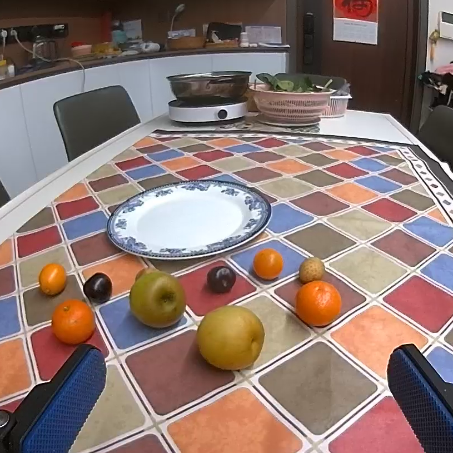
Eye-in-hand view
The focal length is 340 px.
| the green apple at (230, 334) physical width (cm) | 4.8 |
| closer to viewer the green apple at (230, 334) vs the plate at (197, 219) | green apple |
